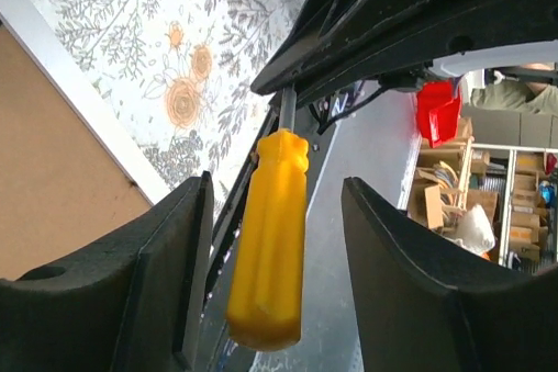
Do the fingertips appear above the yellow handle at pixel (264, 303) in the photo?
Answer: yes
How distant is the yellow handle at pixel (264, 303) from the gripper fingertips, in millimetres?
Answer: 49 millimetres
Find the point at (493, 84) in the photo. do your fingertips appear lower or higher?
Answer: lower
